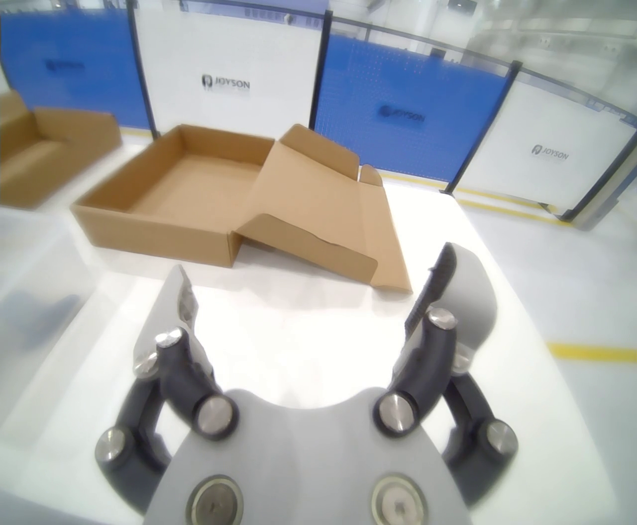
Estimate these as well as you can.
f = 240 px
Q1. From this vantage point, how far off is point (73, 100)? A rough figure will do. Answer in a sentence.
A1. Along the camera's viewing axis, point (73, 100) is 83 in out.

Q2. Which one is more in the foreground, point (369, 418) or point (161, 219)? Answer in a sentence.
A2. Between point (369, 418) and point (161, 219), the lens is nearest to point (369, 418).

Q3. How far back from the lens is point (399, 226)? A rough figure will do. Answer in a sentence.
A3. The camera sees point (399, 226) at a depth of 19 in.

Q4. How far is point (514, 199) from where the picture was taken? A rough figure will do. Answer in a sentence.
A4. From the lens, point (514, 199) is about 105 in away.

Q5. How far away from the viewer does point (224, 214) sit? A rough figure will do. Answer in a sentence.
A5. The distance between the lens and point (224, 214) is 16 in.

